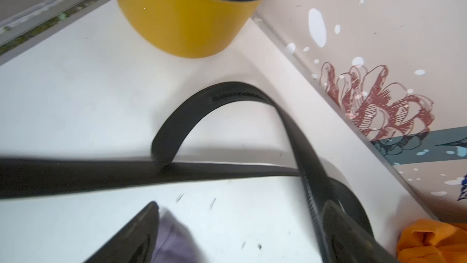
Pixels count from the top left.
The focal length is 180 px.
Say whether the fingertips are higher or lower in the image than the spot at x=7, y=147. In the image, the fingertips appear lower than the spot at x=7, y=147.
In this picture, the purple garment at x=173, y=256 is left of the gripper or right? Pretty sure it's left.
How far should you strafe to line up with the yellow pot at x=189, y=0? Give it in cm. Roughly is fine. Just about 4 cm left.
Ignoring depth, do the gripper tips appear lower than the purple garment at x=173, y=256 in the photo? No.
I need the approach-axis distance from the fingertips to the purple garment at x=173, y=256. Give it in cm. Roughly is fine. Close to 3 cm.
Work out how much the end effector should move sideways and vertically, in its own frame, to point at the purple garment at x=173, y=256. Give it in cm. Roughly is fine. The gripper should go 6 cm left and 10 cm down.
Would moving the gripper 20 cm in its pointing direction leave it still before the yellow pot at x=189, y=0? no
